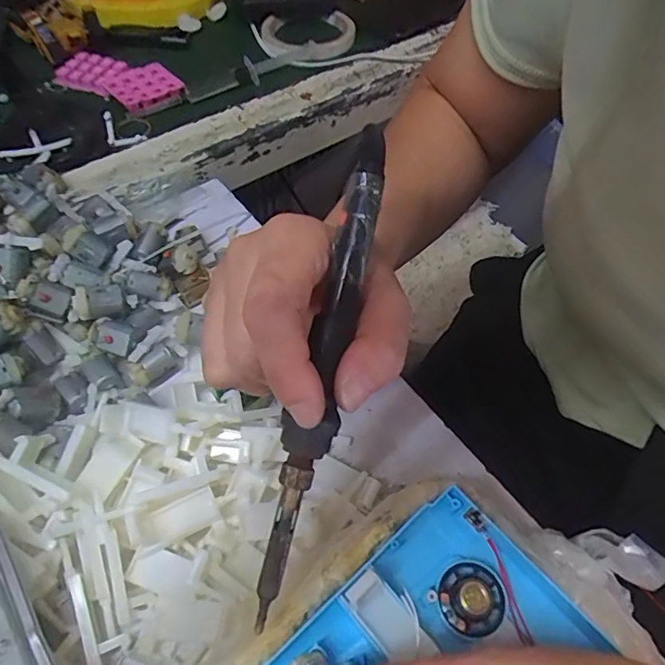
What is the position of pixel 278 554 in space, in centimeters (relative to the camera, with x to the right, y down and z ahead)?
(-2.0, 8.3, 19.0)

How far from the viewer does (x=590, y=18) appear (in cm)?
23.0

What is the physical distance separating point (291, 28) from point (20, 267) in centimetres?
41.1

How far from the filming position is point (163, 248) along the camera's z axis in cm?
33.4

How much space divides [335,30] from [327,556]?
0.527 meters

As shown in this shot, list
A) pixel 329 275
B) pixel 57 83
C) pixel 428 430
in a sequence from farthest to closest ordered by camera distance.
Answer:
pixel 57 83 → pixel 428 430 → pixel 329 275

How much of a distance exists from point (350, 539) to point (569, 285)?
0.194 meters

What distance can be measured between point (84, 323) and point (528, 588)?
0.276m

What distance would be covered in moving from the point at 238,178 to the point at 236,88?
10.3 centimetres

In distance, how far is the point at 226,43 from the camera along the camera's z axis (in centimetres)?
56.3

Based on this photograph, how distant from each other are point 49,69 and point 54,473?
15.53 inches

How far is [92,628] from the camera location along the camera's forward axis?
0.228m

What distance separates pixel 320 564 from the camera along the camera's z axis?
223mm

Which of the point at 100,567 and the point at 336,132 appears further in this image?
the point at 336,132

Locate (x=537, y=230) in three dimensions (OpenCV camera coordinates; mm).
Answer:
(451, -224, 1113)

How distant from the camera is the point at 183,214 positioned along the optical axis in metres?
0.388

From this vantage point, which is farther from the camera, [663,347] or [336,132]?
[336,132]

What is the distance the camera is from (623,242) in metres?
0.232

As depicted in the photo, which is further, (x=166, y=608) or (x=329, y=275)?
(x=166, y=608)

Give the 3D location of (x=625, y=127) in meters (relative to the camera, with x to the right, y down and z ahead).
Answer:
(0.130, -0.090, 0.224)

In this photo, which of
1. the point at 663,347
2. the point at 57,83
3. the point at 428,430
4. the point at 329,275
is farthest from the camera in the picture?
the point at 57,83

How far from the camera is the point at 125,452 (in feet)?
0.847

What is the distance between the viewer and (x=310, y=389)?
177mm
